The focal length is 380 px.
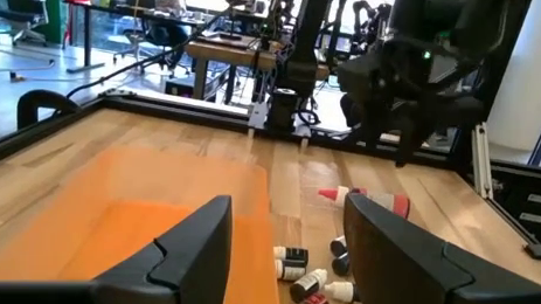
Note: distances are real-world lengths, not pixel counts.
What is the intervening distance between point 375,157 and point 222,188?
416mm

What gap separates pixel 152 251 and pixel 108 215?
38.4 cm

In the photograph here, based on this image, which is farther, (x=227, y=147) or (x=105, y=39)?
(x=105, y=39)

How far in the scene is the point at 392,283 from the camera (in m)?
0.077

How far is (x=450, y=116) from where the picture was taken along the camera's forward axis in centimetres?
38.0

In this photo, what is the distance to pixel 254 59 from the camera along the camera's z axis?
185.1 cm

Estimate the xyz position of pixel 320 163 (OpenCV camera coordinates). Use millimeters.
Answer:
(89, 20, 681)

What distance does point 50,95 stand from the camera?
0.635 metres

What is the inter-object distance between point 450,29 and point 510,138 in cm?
362.4

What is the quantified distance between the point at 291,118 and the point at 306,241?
0.359 metres

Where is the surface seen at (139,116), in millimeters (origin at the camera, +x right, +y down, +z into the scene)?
(-263, -71, 749)

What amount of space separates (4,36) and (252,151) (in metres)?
4.726

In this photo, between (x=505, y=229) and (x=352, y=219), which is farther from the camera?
(x=505, y=229)

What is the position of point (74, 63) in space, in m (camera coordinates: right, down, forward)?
(-2.156, -0.967, 4.039)

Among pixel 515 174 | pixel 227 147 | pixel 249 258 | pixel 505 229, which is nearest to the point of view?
pixel 249 258

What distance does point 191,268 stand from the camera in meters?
0.065

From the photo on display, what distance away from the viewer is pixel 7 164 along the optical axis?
474mm

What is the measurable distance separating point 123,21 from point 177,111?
12.035ft

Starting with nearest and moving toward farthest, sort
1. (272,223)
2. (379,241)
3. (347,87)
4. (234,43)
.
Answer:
(379,241)
(347,87)
(272,223)
(234,43)

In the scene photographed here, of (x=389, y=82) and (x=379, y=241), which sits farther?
(x=389, y=82)

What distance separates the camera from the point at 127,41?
3.983 m

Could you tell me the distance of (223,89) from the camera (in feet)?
8.926

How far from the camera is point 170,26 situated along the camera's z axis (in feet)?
11.895
